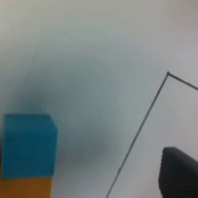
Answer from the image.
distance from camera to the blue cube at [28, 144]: 172 millimeters
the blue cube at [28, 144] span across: 36 millimeters
